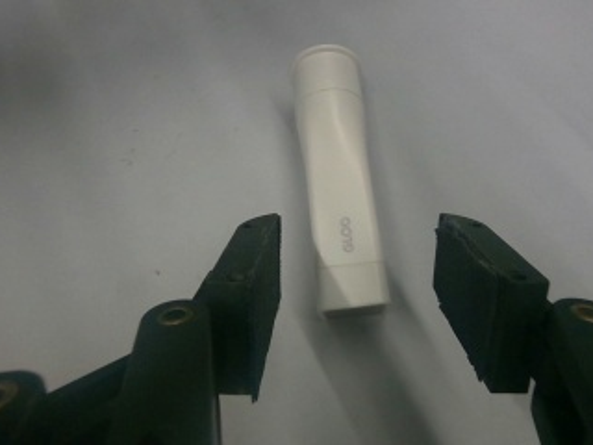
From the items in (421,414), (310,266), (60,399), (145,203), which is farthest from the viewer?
(145,203)

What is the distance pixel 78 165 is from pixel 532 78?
0.177m

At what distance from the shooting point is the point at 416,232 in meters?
0.128

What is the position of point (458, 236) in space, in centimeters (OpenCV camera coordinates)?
(3.7, 0.3, 9.0)

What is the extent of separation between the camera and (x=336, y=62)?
0.439 feet

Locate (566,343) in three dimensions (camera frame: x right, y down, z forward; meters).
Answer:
(0.042, 0.019, 0.060)

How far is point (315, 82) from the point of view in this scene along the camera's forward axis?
0.432 feet

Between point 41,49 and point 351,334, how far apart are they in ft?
0.634

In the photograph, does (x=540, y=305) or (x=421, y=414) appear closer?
(x=540, y=305)

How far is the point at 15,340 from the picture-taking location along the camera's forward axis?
0.139m

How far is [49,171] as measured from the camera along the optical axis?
0.165m

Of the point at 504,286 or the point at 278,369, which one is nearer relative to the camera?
the point at 504,286

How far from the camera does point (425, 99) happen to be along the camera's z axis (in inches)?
5.83

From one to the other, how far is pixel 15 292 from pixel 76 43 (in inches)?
4.63

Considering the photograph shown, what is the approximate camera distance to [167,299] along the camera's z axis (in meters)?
0.135

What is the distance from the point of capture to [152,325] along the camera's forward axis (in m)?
0.064

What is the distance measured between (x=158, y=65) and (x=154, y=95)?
1.7cm
